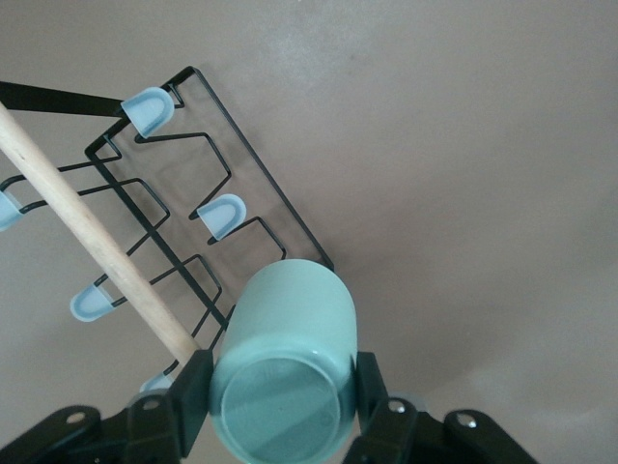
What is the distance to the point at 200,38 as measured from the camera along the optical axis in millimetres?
321

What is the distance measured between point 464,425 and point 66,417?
0.112 metres

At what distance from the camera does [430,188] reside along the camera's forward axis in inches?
13.64

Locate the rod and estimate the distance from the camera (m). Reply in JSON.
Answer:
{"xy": [92, 232], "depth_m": 0.170}

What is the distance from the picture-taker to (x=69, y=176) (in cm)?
35.9

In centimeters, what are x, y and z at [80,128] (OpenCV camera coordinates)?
(-21.6, -9.9, 34.7)

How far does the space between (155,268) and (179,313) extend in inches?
2.14

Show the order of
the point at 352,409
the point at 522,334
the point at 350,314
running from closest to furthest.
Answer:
the point at 352,409 < the point at 350,314 < the point at 522,334

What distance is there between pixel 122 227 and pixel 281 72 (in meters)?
0.217

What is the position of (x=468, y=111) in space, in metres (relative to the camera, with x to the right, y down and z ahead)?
(0.138, -0.107, 0.327)

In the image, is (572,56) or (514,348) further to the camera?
(514,348)

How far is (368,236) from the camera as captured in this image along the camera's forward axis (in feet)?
1.185

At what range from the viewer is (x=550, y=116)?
1.063ft

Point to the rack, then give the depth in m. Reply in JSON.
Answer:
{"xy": [251, 193], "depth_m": 0.356}

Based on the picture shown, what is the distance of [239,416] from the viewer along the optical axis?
0.132 metres

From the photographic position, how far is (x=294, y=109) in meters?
0.334

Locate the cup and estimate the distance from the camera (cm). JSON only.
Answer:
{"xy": [285, 367], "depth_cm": 12.9}

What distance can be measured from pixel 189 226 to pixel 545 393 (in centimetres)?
41.2

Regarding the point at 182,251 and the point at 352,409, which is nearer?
the point at 352,409

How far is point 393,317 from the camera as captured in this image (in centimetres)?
38.2
